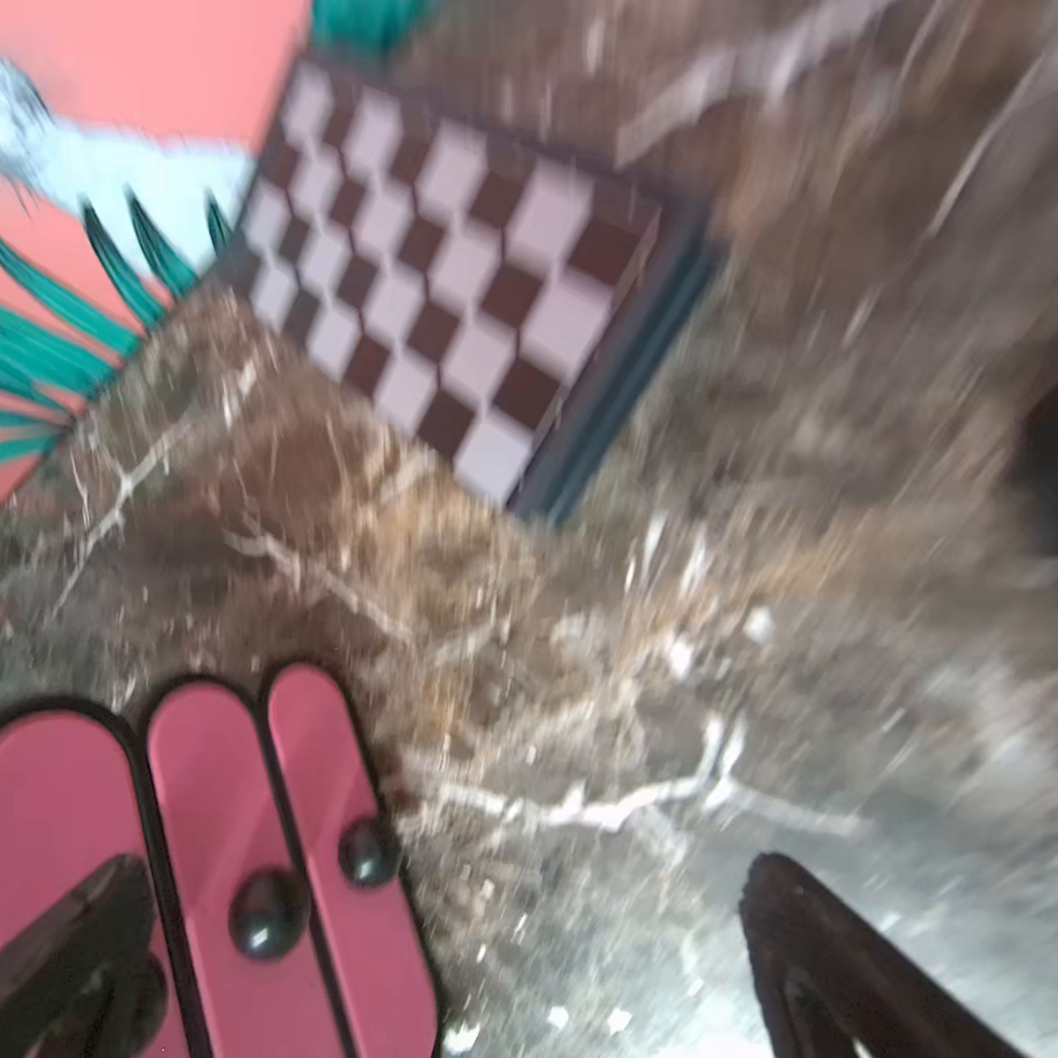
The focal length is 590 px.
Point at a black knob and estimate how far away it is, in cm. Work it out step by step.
Location: (270, 905)
Edges: (229, 914), (308, 914)
Size in the image = 308 - 229 = 79 px
Real size ~ 2.9 cm
Distance from the camera = focal length * real size / size in the image = 590 * 2.9 / 79 = 21.7 cm
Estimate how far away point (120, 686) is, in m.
0.47
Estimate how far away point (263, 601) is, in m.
0.38
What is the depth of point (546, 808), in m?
0.26
